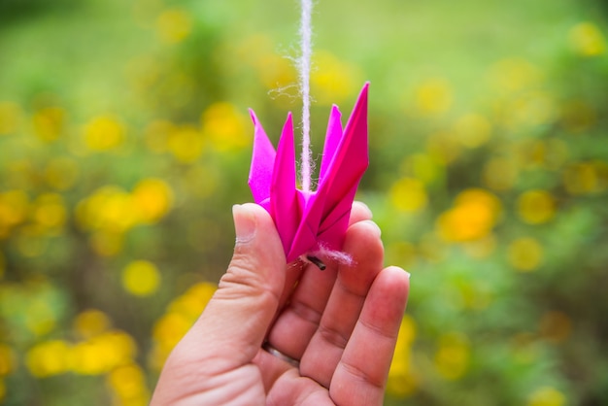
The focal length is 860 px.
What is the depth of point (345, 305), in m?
0.374
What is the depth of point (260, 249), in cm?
32.9
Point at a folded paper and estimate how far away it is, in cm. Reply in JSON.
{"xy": [332, 186], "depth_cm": 31.4}
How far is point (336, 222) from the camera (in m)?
0.331
